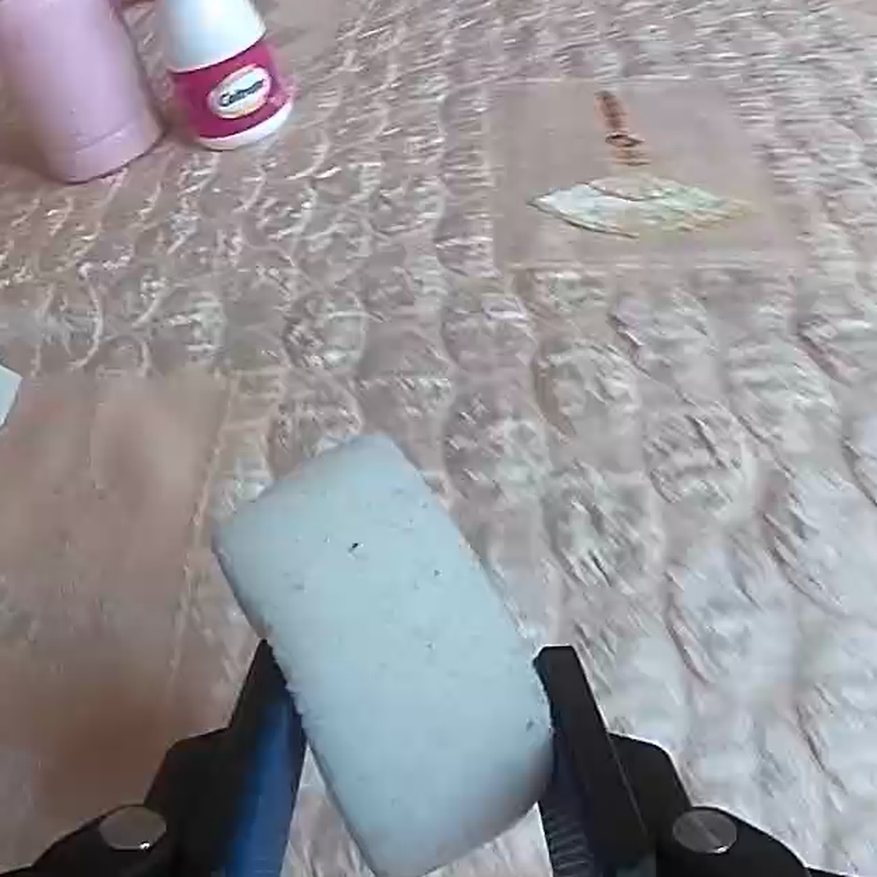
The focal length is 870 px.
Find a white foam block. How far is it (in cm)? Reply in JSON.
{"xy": [394, 641], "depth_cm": 10.3}
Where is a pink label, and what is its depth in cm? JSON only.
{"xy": [231, 95], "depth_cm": 36.3}
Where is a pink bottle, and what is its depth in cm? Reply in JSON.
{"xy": [51, 26], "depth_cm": 34.1}
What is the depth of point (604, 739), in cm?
8.9
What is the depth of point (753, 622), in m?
0.19
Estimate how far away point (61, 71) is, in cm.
35.8
